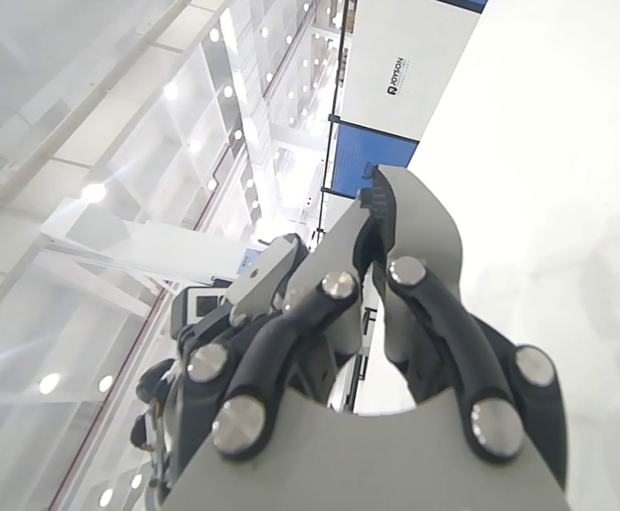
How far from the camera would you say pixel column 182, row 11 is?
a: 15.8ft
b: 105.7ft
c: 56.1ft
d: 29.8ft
a
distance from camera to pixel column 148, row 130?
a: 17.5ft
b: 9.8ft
a
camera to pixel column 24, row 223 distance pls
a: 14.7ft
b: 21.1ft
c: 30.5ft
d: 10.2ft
a
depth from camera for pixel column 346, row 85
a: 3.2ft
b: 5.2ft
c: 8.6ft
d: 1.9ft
c
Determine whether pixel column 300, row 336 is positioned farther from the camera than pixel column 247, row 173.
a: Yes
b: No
b
